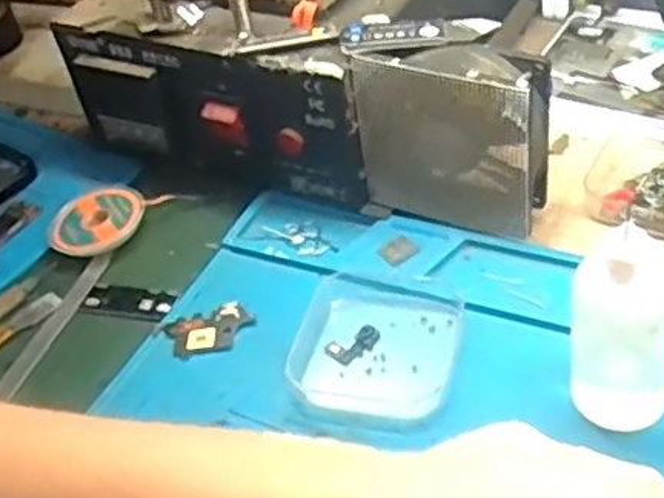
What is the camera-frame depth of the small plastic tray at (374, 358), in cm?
35.4
